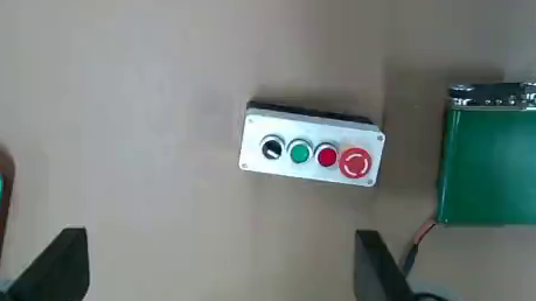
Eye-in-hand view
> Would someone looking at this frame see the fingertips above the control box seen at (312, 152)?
no
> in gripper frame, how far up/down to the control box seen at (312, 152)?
74 millimeters down
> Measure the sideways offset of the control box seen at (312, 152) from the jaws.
79 millimeters right
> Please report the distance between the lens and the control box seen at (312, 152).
549 millimeters
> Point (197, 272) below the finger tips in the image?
yes
